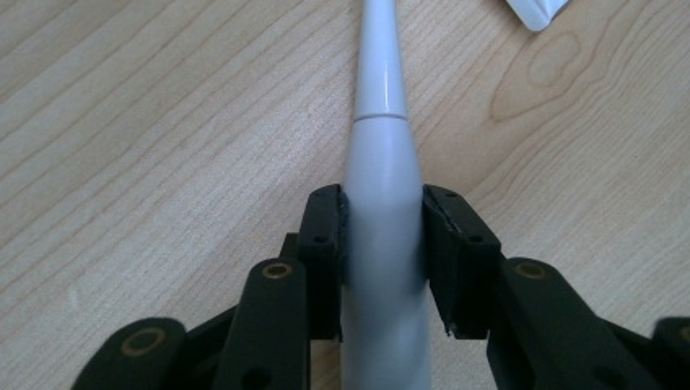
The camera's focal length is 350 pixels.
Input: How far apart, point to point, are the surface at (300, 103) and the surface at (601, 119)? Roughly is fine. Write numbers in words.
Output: Ten centimetres.
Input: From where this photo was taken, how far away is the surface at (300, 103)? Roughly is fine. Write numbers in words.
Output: Eleven centimetres.
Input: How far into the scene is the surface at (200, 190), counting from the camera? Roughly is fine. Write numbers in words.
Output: Eleven centimetres.
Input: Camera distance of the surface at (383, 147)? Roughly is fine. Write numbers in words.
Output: Eight centimetres.
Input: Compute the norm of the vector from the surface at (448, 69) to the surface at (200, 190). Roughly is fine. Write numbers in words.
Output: Nine centimetres.
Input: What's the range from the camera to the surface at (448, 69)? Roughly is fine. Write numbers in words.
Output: Twelve centimetres.
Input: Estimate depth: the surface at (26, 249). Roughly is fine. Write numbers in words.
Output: Ten centimetres.
